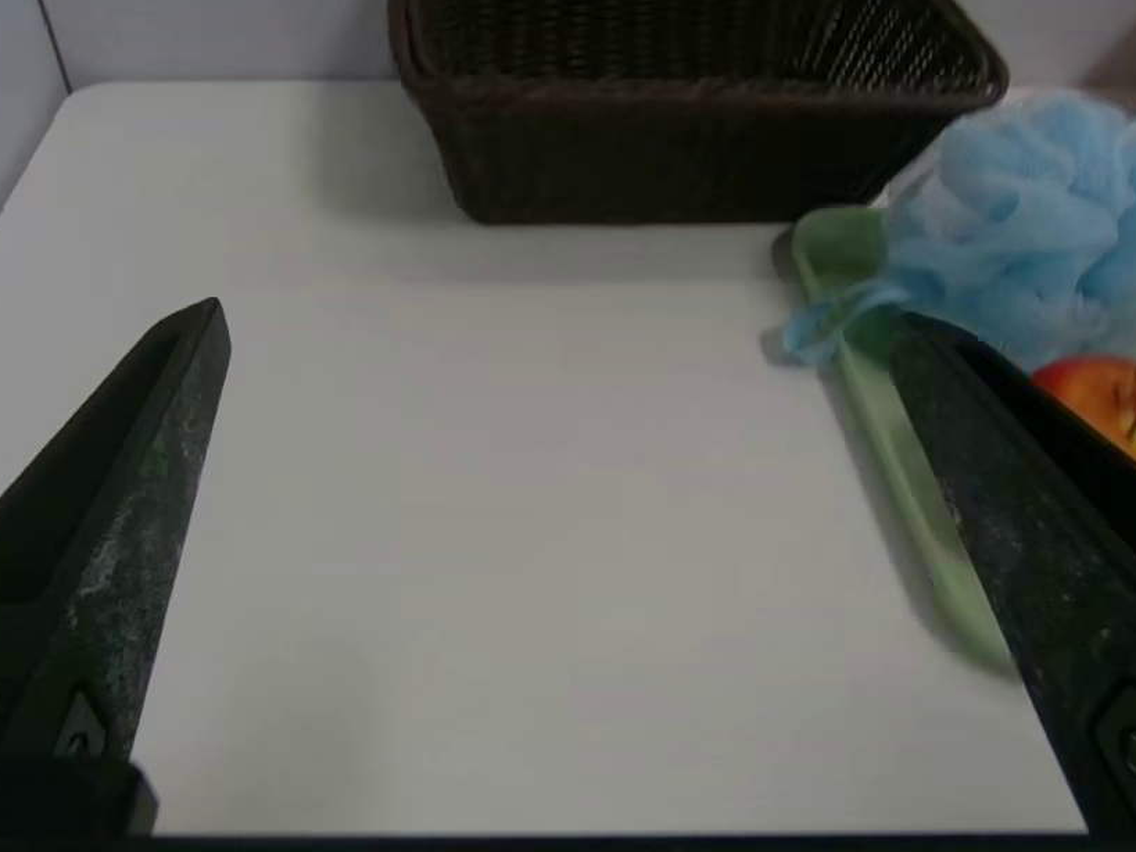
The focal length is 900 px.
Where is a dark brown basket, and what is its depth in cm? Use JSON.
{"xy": [708, 63], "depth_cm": 57.1}
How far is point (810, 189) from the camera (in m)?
0.467
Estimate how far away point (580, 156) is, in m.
0.433
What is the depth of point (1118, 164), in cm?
35.1
